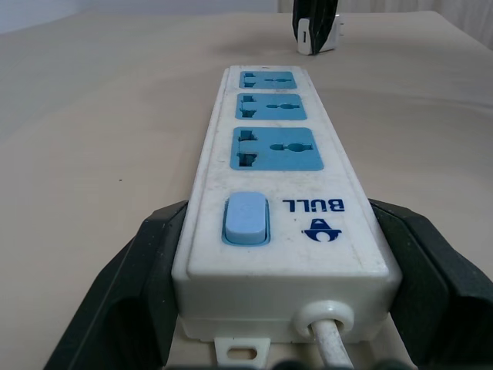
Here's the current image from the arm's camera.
Input: Need depth of the charger from the camera.
Output: 13.2 in
Input: Is the blue switch's width bigger than 0.9 in?
Output: no
Input: What is the distance between the camera and the blue switch?
Output: 3.2 in
